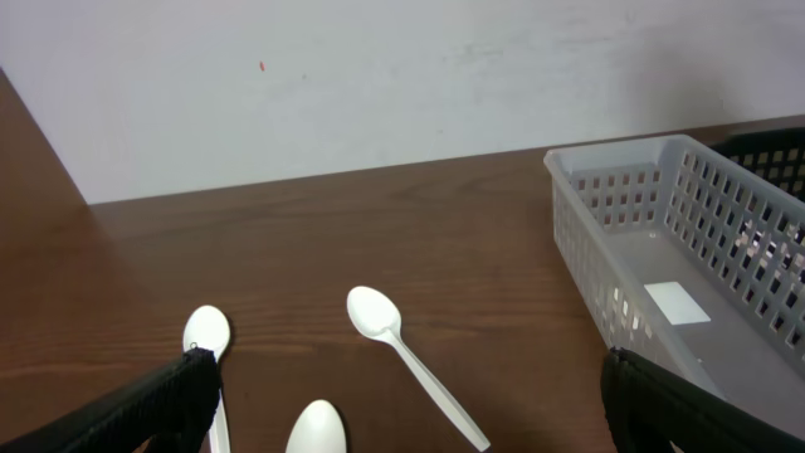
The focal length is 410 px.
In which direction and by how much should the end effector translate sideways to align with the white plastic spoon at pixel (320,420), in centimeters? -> I'd say 5.4 centimeters to the left.
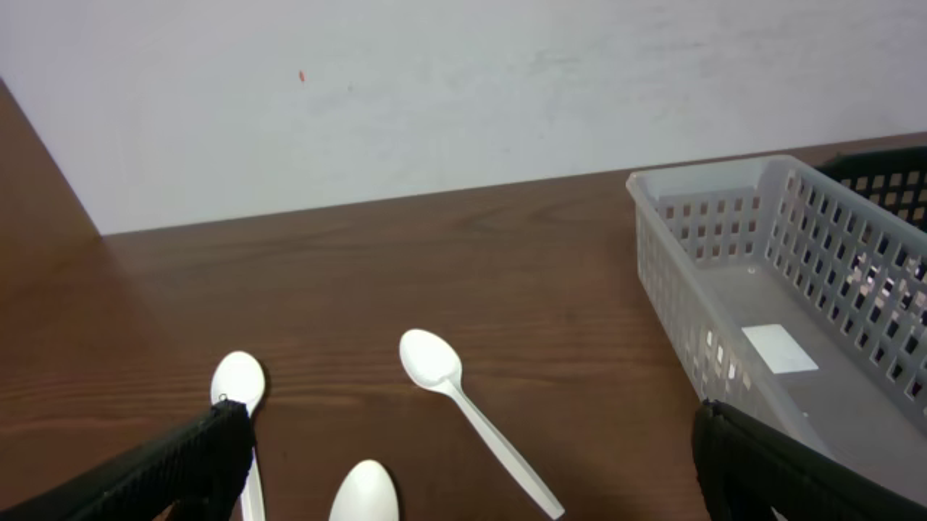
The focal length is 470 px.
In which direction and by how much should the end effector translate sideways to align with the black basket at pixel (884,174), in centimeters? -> I'd say 31.1 centimeters to the right.
